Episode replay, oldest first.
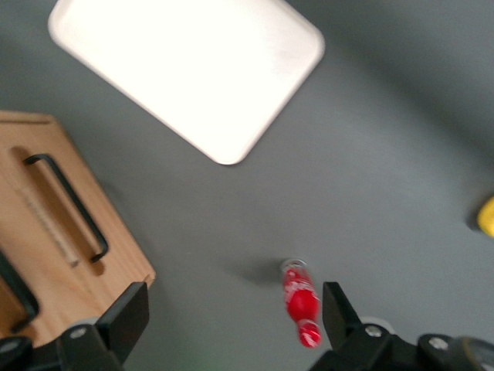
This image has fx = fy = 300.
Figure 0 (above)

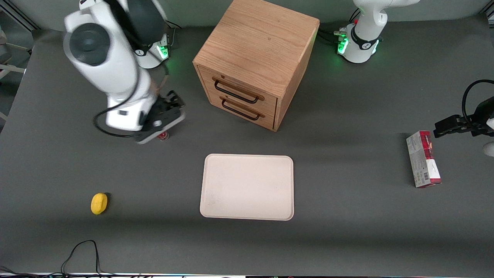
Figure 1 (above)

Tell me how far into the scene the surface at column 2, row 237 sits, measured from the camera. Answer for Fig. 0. 32.0 centimetres
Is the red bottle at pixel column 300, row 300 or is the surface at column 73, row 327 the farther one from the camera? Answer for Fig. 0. the red bottle at pixel column 300, row 300
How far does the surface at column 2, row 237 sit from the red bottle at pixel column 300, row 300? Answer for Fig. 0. 38.4 centimetres
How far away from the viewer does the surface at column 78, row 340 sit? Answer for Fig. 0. 9.4 centimetres
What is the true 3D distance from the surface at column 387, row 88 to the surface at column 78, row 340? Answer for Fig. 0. 54.6 centimetres
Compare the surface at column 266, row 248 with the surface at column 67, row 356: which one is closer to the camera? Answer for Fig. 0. the surface at column 67, row 356
